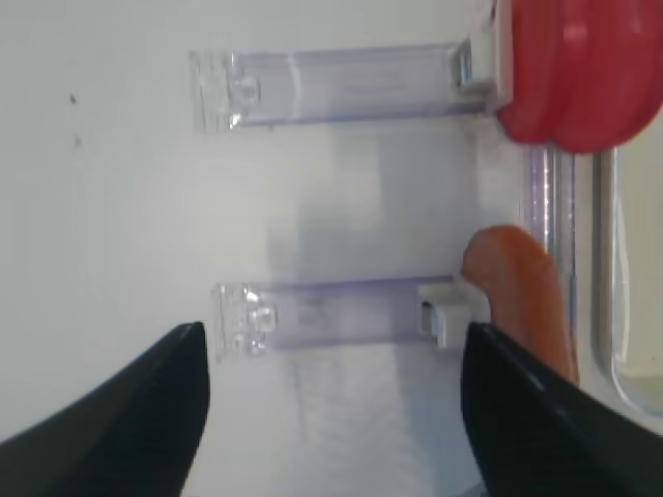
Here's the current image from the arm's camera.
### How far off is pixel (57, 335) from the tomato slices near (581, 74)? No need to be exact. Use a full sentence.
The distance from the tomato slices near (581, 74) to pixel (57, 335) is 27 centimetres.

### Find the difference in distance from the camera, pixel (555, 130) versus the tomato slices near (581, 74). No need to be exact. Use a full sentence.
Pixel (555, 130) is more remote from the camera than the tomato slices near (581, 74) by 3 centimetres.

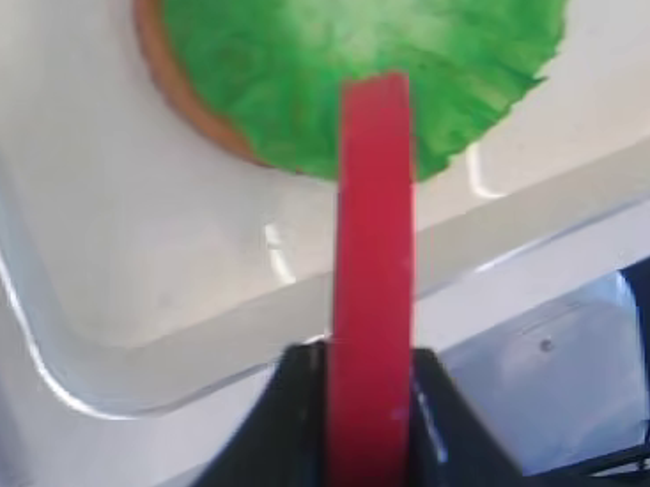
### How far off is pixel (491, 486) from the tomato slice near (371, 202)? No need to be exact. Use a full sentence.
The distance from the tomato slice near (371, 202) to pixel (491, 486) is 3 centimetres.

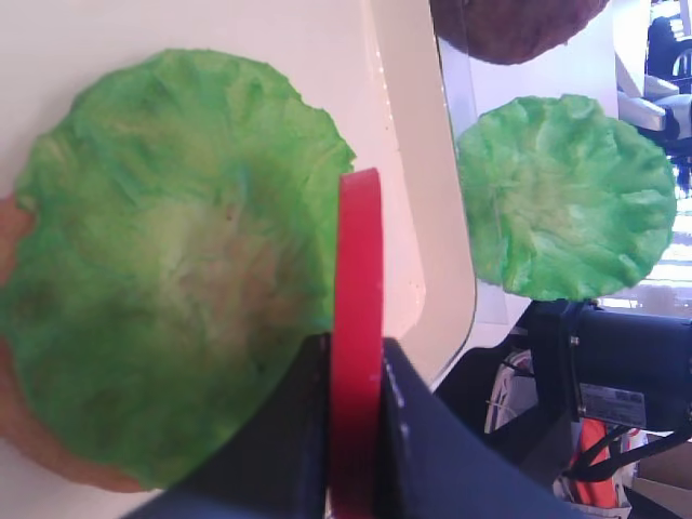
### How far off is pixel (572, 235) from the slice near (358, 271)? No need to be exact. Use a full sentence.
The distance from the slice near (358, 271) to pixel (572, 235) is 24 centimetres.

